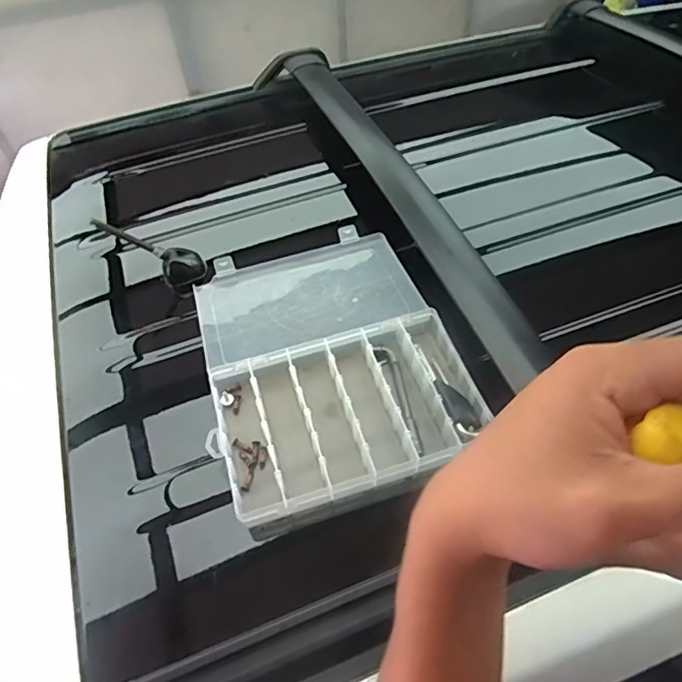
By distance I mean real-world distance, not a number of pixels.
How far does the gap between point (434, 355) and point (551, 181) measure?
1339mm

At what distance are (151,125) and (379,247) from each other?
0.59 metres

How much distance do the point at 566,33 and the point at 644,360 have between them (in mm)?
1294

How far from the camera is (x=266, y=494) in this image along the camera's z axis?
53.2 centimetres

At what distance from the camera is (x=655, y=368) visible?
196 millimetres

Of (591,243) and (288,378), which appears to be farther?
(591,243)

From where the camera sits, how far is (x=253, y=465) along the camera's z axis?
55.9 cm

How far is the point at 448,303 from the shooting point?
2.053 feet

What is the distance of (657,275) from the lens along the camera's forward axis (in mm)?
1217

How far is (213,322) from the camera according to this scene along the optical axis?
67.7 cm

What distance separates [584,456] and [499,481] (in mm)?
33

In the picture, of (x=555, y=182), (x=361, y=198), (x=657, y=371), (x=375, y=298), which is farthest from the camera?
(x=555, y=182)

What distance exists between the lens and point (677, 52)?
3.258 feet

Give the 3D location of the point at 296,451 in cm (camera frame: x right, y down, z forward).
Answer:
(-4.8, 12.2, 58.1)

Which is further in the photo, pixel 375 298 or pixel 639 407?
pixel 375 298

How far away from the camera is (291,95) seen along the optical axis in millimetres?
1091

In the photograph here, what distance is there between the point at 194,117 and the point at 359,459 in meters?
0.83

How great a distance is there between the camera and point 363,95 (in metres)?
1.33

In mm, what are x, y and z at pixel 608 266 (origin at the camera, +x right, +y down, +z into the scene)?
(646, -180, 1277)

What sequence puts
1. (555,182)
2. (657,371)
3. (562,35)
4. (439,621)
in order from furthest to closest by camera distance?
1. (555,182)
2. (562,35)
3. (439,621)
4. (657,371)

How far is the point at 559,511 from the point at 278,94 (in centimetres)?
107.5

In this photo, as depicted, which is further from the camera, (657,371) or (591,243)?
(591,243)

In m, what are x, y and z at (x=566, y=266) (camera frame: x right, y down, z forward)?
(0.571, -0.188, 1.338)
